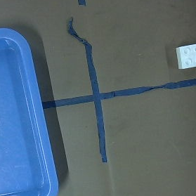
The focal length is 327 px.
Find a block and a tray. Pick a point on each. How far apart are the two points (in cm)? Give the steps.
Block: at (190, 54), depth: about 46.4 cm
Tray: at (50, 177), depth: about 47.3 cm
Difference across the image: about 26.6 cm
Depth difference = 47.3 - 46.4 = 0.9 cm
Distance = sqrt(difference across the image^2 + depth difference^2) = sqrt(26.6^2 + 0.9^2) = 26.6 cm
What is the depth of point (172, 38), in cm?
47.9
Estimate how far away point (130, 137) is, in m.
0.50
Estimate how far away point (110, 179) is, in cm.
50.8
